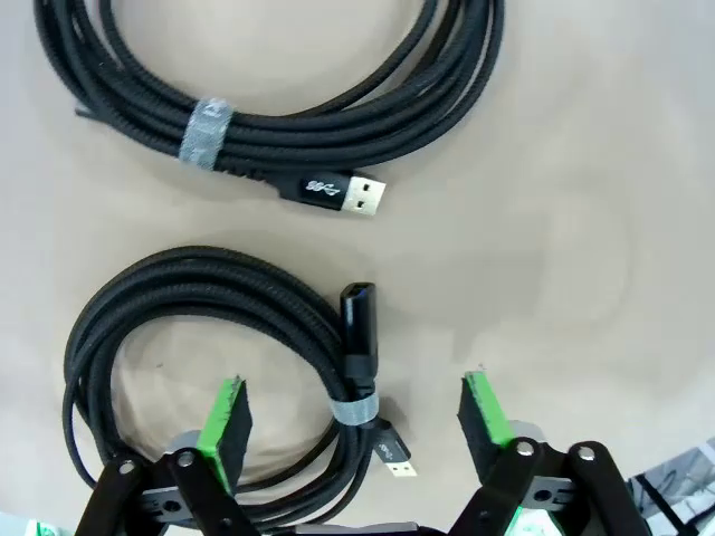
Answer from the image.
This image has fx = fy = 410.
**How much farther from the camera is the point at (426,264) than the USB plug near (341,193)?**
roughly 0.8 in

**What's the distance from my viewpoint to the point at (475,501)?**
roughly 3.0 in

**Tell me the distance from the viewpoint to the point at (507,84).**
roughly 5.0 in

**What's the depth to the point at (528,305)?**
roughly 6.4 in

**What's the 3D distance the USB plug near (341,193) to the point at (9,333)?**
roughly 6.2 in

**Can you tell how far the point at (408,184) is from the camera?**
roughly 5.4 in

**How far away from the viewer does the point at (9,333) sit?**
roughly 5.1 in

